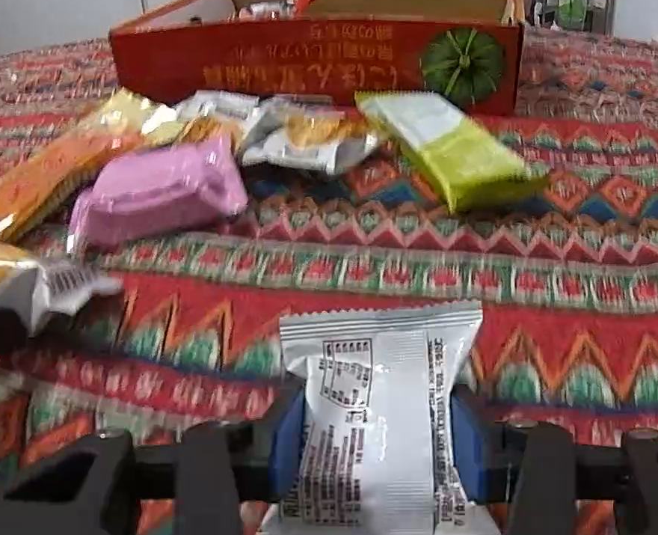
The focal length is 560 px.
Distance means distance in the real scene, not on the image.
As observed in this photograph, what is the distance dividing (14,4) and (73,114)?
322.2cm

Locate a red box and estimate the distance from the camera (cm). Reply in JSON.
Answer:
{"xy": [314, 62], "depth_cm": 38.0}

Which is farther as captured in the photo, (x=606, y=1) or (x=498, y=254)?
(x=606, y=1)

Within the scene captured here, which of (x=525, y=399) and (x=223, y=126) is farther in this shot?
(x=223, y=126)

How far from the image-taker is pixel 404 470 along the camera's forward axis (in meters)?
0.122

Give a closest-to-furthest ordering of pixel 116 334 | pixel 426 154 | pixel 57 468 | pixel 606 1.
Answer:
pixel 57 468 → pixel 116 334 → pixel 426 154 → pixel 606 1

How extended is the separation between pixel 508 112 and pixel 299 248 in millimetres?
201

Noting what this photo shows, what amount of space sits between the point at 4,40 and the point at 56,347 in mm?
3652

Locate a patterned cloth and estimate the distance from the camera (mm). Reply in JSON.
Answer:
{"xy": [638, 250], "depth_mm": 234}

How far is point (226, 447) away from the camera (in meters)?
0.088

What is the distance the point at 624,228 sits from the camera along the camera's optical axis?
25.0 cm

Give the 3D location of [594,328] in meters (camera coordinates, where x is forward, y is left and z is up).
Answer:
(0.197, -0.102, -0.024)

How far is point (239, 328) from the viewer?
216mm

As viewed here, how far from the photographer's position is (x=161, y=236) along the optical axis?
27.5cm

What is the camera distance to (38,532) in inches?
2.24

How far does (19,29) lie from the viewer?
2840 millimetres

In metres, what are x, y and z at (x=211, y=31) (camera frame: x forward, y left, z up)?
(0.383, 0.090, 0.174)

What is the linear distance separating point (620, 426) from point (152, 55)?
16.18 inches

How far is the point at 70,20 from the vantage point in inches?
108.76
